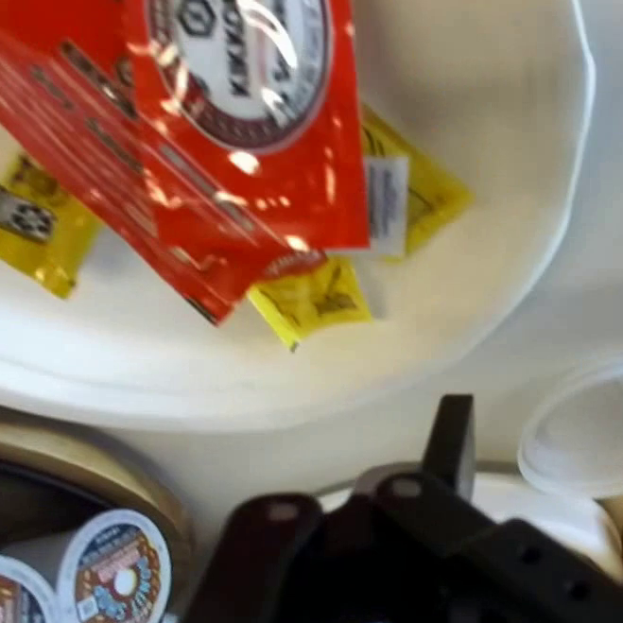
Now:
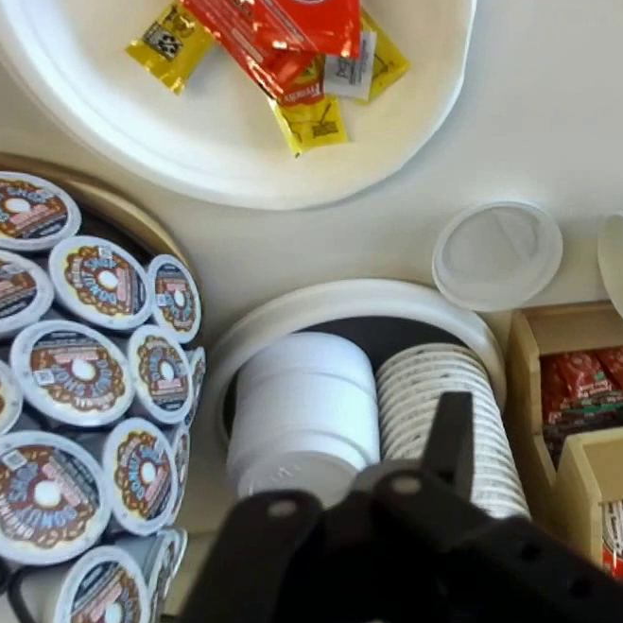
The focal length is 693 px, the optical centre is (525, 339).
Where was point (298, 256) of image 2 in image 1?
[316, 453]
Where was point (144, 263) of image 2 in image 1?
[50, 552]
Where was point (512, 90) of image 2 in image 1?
out of view
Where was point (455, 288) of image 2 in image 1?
[554, 472]
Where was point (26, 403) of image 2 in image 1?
out of view
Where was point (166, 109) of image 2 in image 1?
[60, 307]
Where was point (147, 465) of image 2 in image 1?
out of view
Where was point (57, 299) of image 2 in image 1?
out of view
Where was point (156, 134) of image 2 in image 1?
[49, 347]
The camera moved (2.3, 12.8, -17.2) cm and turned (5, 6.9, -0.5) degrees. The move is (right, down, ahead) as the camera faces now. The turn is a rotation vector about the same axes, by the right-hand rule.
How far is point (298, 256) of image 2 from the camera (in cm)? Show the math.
Same point in image 1: (316, 453)
Lens distortion: small
Corrected for the turn = (316, 453) rotated by (-5, -6.9, 0.5) degrees = (215, 521)
Disparity in y = 521 - 256 = 265 px
Pixels from centre = 521 - 339 = 182 px
Depth = (focal length * move down - pixels from centre * move ahead) / disparity = (693 * 12.8 - 182 * (-17.2)) / 265 = (8870.4 - (-3130.4)) / 265 = 12000.8 / 265 = 45.3 cm
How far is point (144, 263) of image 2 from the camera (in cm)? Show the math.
Same point in image 1: (50, 552)
Lens distortion: small
Corrected for the turn = (50, 552) rotated by (-5, -6.9, 0.5) degrees = (-106, 641)
Disparity in y = 641 - 263 = 378 px
Pixels from centre = 641 - 339 = 302 px
Depth = (focal length * move down - pixels from centre * move ahead) / disparity = (693 * 12.8 - 302 * (-17.2)) / 378 = (8870.4 - (-5194.4)) / 378 = 14064.8 / 378 = 37.2 cm
